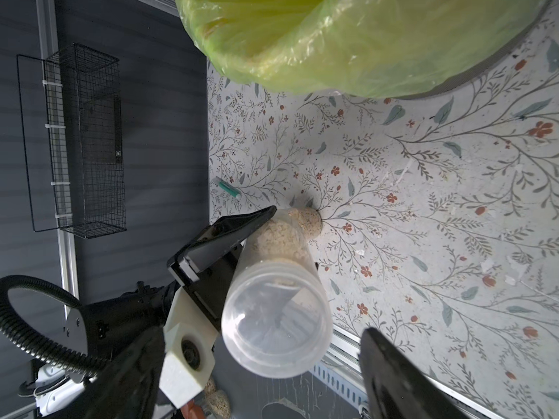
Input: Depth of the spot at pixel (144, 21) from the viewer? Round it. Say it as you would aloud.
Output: sixty-three centimetres
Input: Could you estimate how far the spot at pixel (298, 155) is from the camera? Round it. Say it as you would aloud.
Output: fifty centimetres
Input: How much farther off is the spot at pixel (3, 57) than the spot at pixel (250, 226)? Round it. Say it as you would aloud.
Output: twenty-six centimetres
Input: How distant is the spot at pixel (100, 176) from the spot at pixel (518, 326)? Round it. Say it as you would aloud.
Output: eighty centimetres
